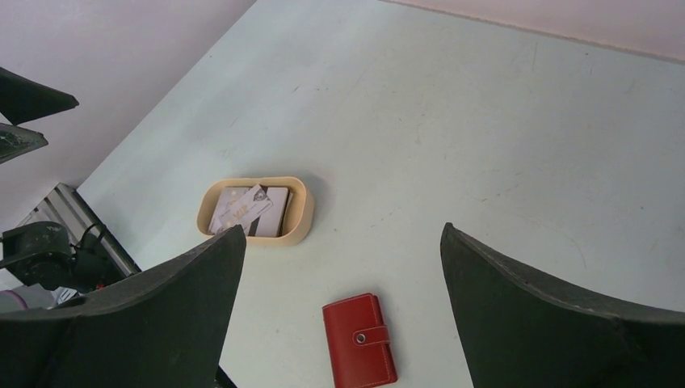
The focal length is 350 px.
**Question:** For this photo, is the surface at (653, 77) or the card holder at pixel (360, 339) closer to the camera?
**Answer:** The card holder at pixel (360, 339).

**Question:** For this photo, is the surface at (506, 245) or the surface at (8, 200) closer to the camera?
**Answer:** The surface at (506, 245).

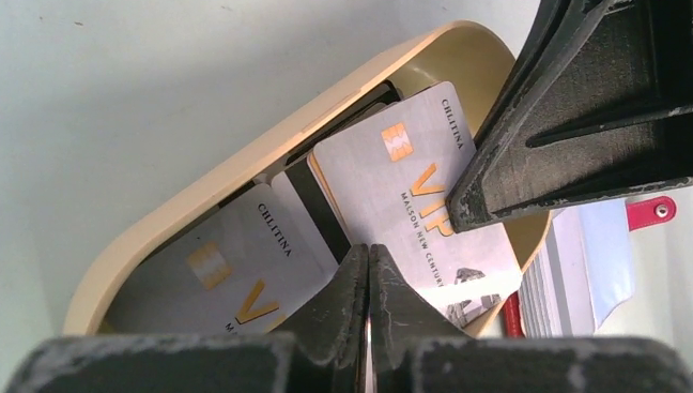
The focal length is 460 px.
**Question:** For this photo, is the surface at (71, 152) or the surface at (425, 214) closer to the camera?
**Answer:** The surface at (71, 152).

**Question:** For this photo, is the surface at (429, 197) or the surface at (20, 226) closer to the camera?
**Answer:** The surface at (20, 226).

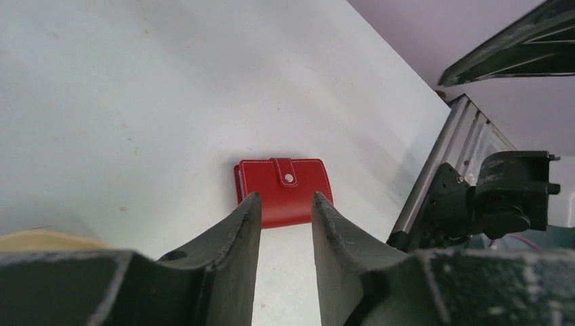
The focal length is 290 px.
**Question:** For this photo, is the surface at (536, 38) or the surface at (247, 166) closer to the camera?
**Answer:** The surface at (536, 38).

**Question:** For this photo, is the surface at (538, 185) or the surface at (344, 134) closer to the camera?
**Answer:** The surface at (538, 185).

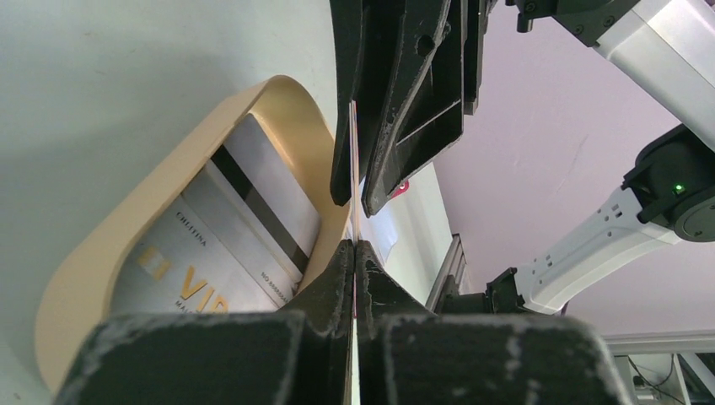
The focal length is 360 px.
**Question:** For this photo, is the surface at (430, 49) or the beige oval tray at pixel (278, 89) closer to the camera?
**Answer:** The surface at (430, 49).

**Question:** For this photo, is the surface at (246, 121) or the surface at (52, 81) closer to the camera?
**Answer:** The surface at (52, 81).

